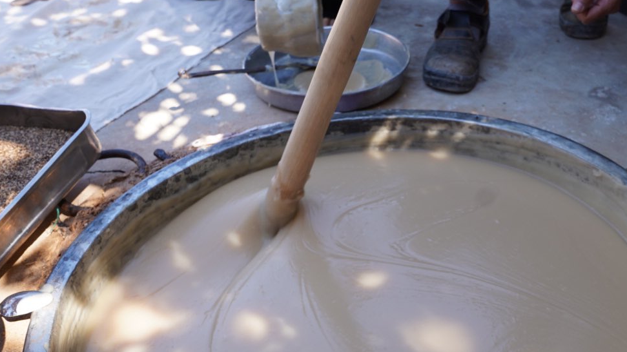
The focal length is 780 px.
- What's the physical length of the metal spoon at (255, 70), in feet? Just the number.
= 1.0
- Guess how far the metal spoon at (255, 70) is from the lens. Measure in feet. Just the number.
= 5.2
